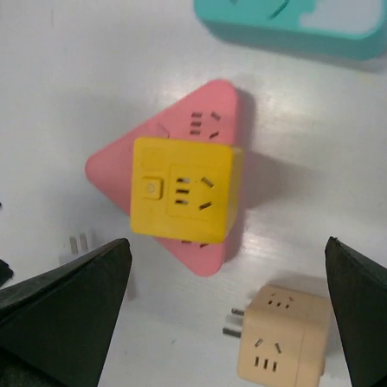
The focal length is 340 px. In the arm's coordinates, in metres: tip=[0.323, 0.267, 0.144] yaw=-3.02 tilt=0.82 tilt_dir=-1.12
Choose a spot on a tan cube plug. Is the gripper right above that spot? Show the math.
Tan cube plug: pixel (283, 342)
Where the gripper would land: (288, 212)
Gap right in the image ≈ 0.009 m
Gap up in the image ≈ -0.082 m
Image right, in the arm's axes = (cos(yaw), sin(yaw)) = (cos(-3.02), sin(-3.02)) = (-0.993, -0.121)
Image up, in the arm's axes = (-sin(yaw), cos(yaw)) = (0.121, -0.993)
Move = gap right × image right + gap up × image up = 0.009 × (-0.993, -0.121) + (-0.082) × (0.121, -0.993) = (-0.019, 0.080) m
New position = tip + move = (0.323, 0.267) + (-0.019, 0.080) = (0.304, 0.347) m
Length of the move = √((-0.019)² + 0.080²) = 0.082 m
Lined up (within 0.02 m)? 0.082 ≥ 0.02, so no
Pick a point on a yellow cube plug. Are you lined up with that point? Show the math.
Yellow cube plug: pixel (183, 191)
Where the gripper would land: (288, 212)
Gap right in the image ≈ -0.044 m
Gap up in the image ≈ 0.021 m
Image right, in the arm's axes = (cos(yaw), sin(yaw)) = (cos(-3.02), sin(-3.02)) = (-0.993, -0.121)
Image up, in the arm's axes = (-sin(yaw), cos(yaw)) = (0.121, -0.993)
Move = gap right × image right + gap up × image up = -0.044 × (-0.993, -0.121) + 0.021 × (0.121, -0.993) = (0.046, -0.016) m
New position = tip + move = (0.323, 0.267) + (0.046, -0.016) = (0.369, 0.251) m
Length of the move = √(0.046² + (-0.016)²) = 0.049 m
Lined up (within 0.02 m)? 0.049 ≥ 0.02, so no
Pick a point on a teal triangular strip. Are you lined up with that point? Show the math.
Teal triangular strip: pixel (300, 21)
Where the gripper would land: (288, 212)
Gap right in the image ≈ 0.015 m
Gap up in the image ≈ 0.126 m
Image right, in the arm's axes = (cos(yaw), sin(yaw)) = (cos(-3.02), sin(-3.02)) = (-0.993, -0.121)
Image up, in the arm's axes = (-sin(yaw), cos(yaw)) = (0.121, -0.993)
Move = gap right × image right + gap up × image up = 0.015 × (-0.993, -0.121) + 0.126 × (0.121, -0.993) = (0.000, -0.127) m
New position = tip + move = (0.323, 0.267) + (0.000, -0.127) = (0.323, 0.140) m
Length of the move = √(0.000² + (-0.127)²) = 0.127 m
Lined up (within 0.02 m)? 0.127 ≥ 0.02, so no
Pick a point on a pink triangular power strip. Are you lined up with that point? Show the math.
Pink triangular power strip: pixel (206, 114)
Where the gripper would land: (288, 212)
Gap right in the image ≈ -0.054 m
Gap up in the image ≈ 0.075 m
Image right, in the arm's axes = (cos(yaw), sin(yaw)) = (cos(-3.02), sin(-3.02)) = (-0.993, -0.121)
Image up, in the arm's axes = (-sin(yaw), cos(yaw)) = (0.121, -0.993)
Move = gap right × image right + gap up × image up = -0.054 × (-0.993, -0.121) + 0.075 × (0.121, -0.993) = (0.063, -0.068) m
New position = tip + move = (0.323, 0.267) + (0.063, -0.068) = (0.386, 0.199) m
Length of the move = √(0.063² + (-0.068)²) = 0.093 m
Lined up (within 0.02 m)? 0.093 ≥ 0.02, so no
